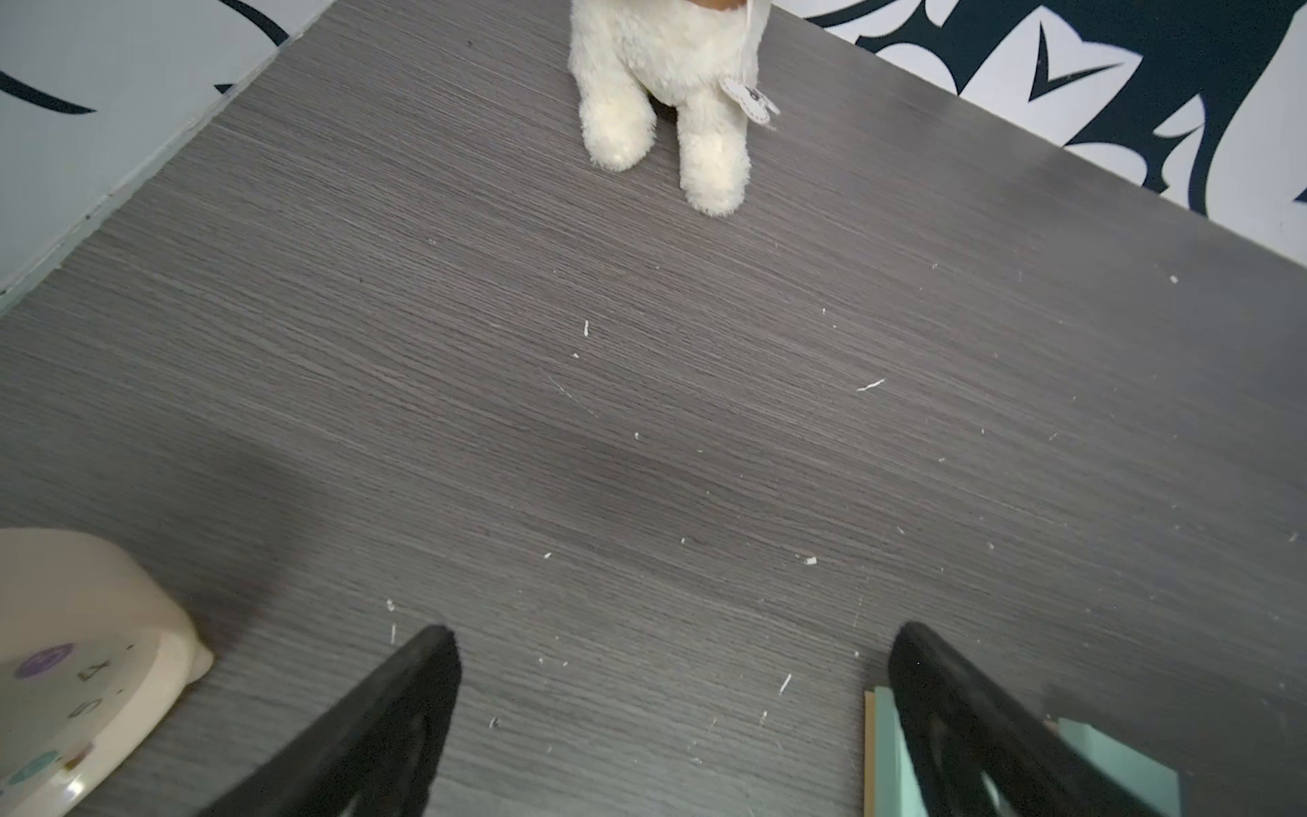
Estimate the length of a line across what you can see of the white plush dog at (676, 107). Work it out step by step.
Actual size ≈ 12.4 cm
Opposite edges: (580, 107), (773, 107)
Size in pixels = 773 - 580 = 193 px
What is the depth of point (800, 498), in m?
0.262
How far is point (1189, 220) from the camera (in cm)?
47.0
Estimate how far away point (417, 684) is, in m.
0.082
